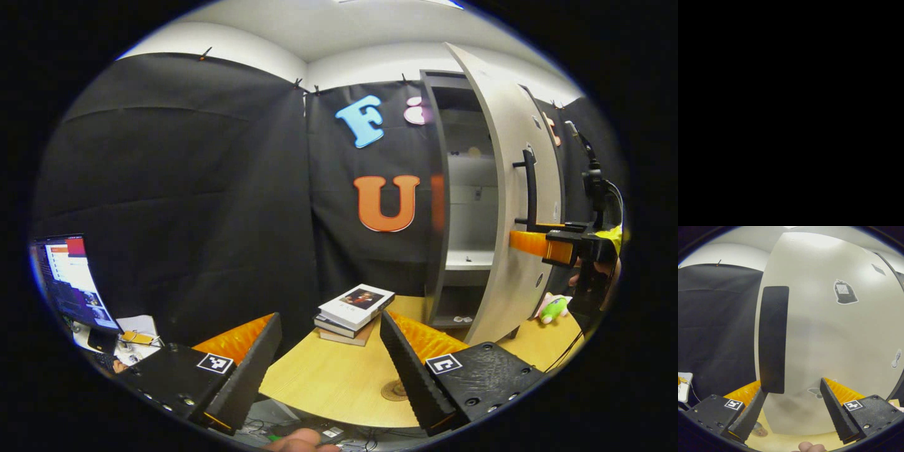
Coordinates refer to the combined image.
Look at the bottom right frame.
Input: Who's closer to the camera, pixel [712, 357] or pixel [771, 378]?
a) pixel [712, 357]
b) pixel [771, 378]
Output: b
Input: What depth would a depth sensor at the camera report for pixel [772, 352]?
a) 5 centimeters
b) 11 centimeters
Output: b
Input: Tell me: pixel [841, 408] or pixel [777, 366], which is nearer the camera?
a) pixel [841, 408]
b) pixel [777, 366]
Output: a
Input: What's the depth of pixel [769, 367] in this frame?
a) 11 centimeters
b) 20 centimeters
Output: a
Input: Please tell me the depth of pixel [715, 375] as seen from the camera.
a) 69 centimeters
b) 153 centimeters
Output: a
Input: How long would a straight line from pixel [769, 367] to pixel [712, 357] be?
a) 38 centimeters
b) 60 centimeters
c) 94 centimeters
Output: c
